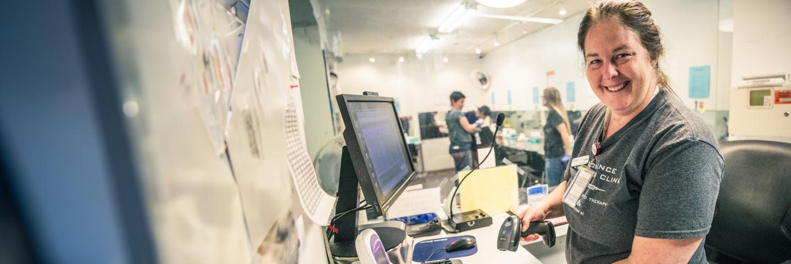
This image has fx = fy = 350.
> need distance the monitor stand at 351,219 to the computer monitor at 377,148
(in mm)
Around 217 millimeters, point to point.
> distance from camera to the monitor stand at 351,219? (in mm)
The monitor stand at 351,219 sits about 936 millimeters away.
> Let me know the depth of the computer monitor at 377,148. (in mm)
Roughly 861 millimeters.
